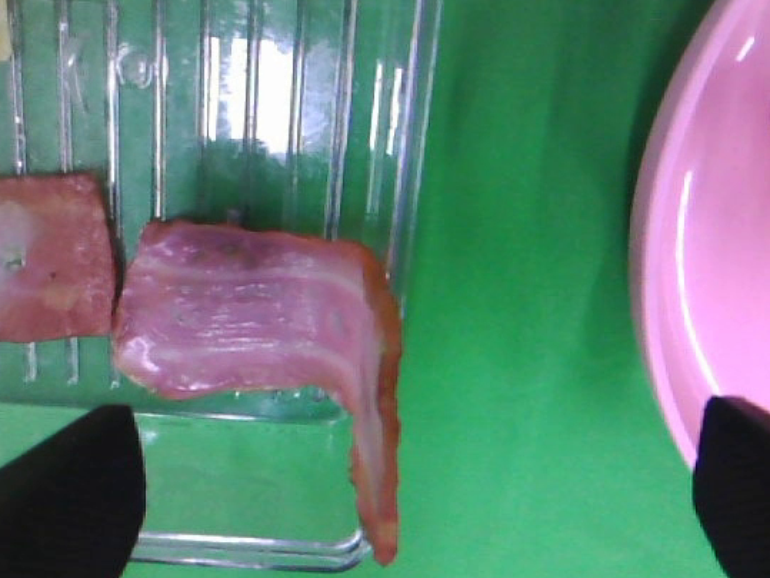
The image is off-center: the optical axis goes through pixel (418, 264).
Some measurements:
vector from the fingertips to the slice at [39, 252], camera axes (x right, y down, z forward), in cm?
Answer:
[-9.4, -3.5, 5.7]
